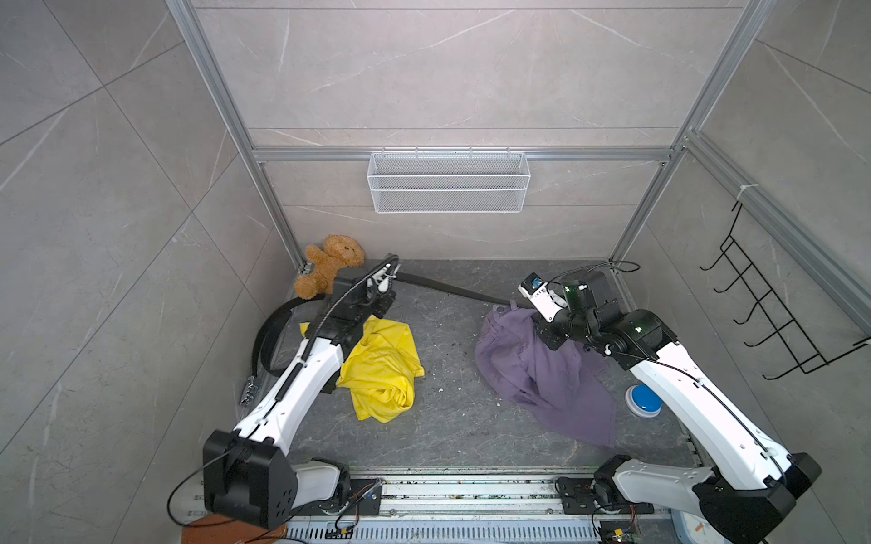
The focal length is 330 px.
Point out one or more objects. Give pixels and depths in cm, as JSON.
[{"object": "black wire hook rack", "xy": [808, 358], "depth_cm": 58.9}, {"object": "white wire mesh basket", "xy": [425, 176], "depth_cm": 99.1}]
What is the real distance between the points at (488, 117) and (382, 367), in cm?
71.5
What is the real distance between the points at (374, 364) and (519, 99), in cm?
77.9
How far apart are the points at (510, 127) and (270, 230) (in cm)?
80.7
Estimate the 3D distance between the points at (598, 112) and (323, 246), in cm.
92.9
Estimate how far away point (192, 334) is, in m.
0.75
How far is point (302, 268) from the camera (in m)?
1.24
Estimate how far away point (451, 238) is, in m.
1.19
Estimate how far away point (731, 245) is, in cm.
77.5
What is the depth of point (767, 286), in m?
0.68
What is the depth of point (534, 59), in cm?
76.5
